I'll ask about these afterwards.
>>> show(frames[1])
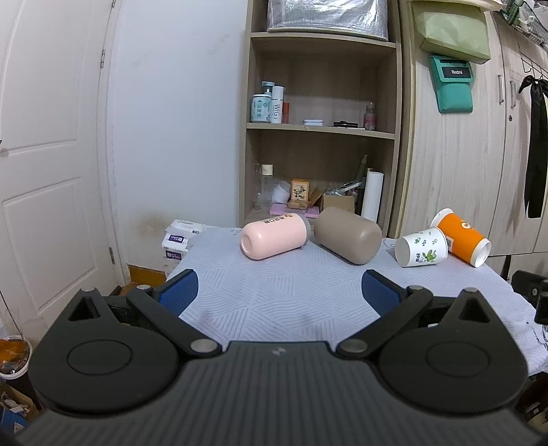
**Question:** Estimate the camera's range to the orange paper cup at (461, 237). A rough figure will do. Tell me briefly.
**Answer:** It's about 41 cm away.

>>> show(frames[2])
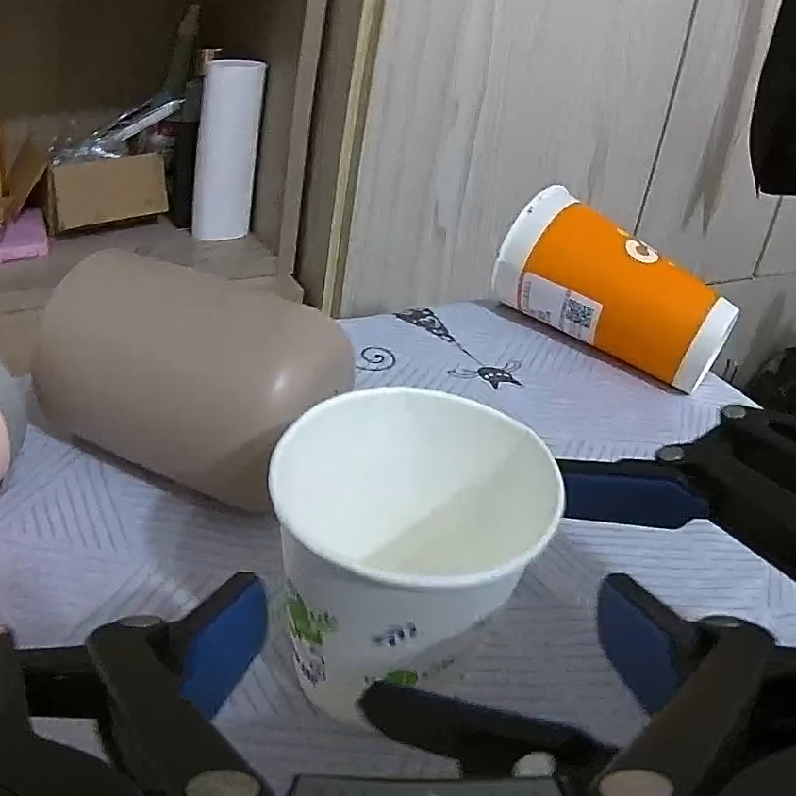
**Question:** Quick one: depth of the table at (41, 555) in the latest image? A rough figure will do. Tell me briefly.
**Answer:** I'd say 21 cm.

